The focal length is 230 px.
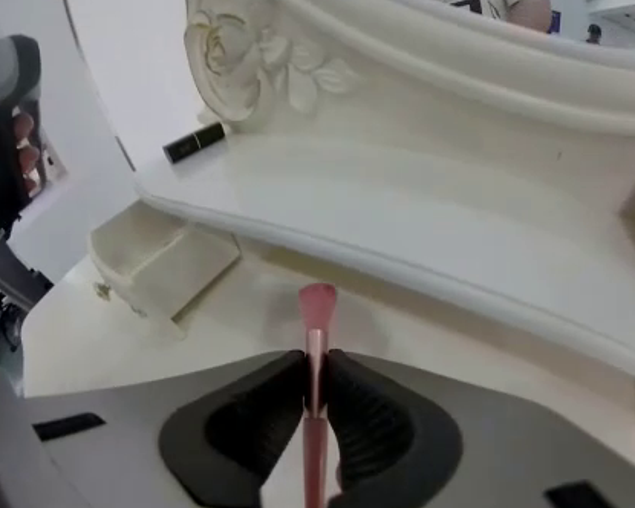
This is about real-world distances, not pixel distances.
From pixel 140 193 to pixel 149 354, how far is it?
15.6 cm

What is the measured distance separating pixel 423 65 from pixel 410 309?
173mm

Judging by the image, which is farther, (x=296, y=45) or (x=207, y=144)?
(x=207, y=144)

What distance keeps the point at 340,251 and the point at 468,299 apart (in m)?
0.060

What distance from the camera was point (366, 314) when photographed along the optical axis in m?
0.179

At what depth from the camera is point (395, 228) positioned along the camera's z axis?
111mm

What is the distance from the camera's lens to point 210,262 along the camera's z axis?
0.653ft

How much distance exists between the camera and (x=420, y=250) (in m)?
0.100

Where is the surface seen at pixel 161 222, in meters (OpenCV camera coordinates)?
(-0.202, -0.038, 0.264)

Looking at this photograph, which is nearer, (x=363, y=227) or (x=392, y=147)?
(x=363, y=227)

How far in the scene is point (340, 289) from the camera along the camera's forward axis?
197 millimetres

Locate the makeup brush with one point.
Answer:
(315, 308)

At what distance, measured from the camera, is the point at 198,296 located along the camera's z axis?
209 millimetres

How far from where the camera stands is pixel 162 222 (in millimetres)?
265

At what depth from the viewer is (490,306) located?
0.082m

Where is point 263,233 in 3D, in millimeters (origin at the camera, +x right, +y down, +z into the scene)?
(-30, -12, 129)

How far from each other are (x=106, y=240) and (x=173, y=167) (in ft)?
0.395

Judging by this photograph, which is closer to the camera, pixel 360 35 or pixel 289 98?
pixel 360 35
